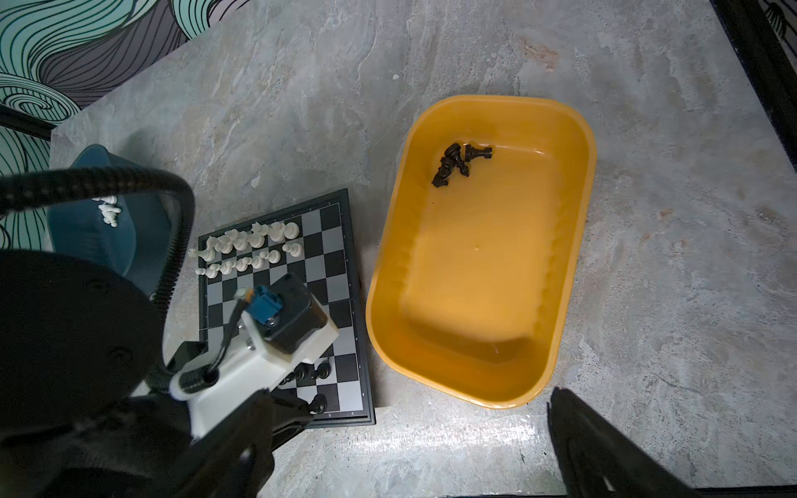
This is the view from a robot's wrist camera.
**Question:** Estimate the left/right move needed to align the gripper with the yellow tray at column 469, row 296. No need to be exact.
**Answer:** 7 centimetres right

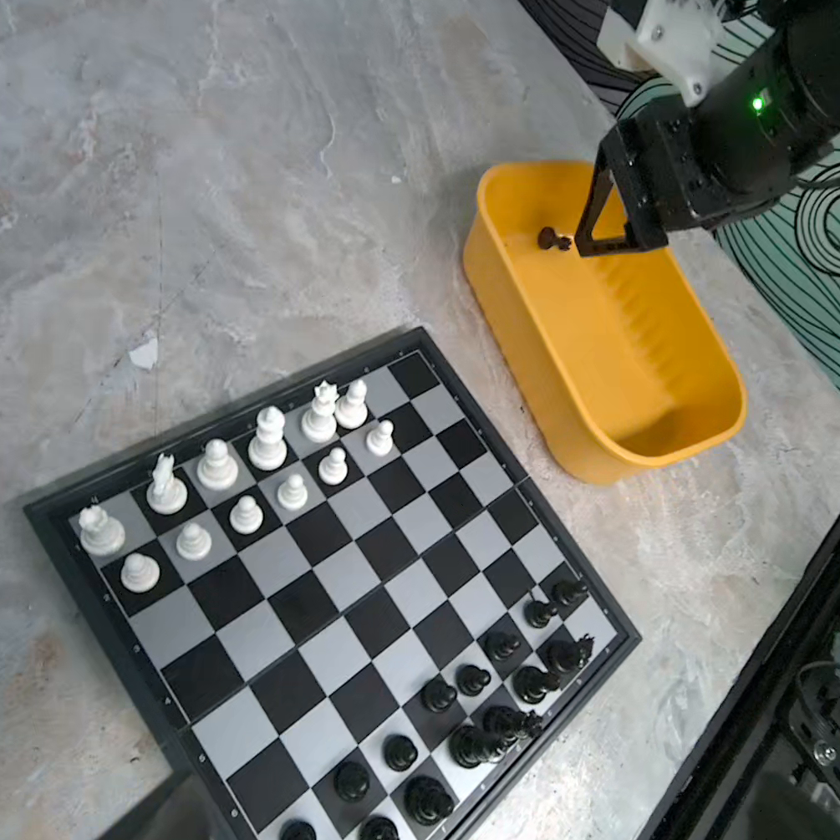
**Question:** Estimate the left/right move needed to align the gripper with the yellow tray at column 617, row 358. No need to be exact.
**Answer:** 13 centimetres right

